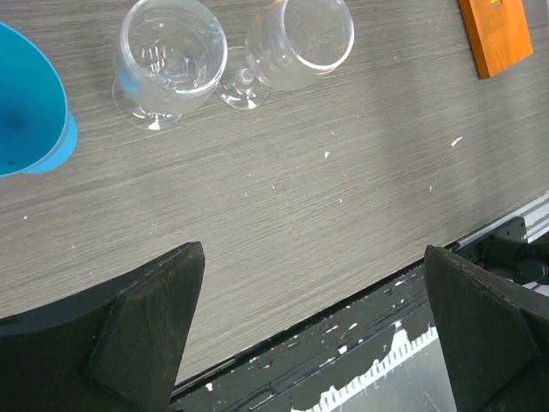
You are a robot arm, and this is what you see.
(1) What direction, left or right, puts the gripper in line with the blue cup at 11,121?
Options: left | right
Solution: left
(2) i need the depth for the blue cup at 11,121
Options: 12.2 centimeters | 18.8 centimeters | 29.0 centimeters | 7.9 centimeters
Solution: 29.0 centimeters
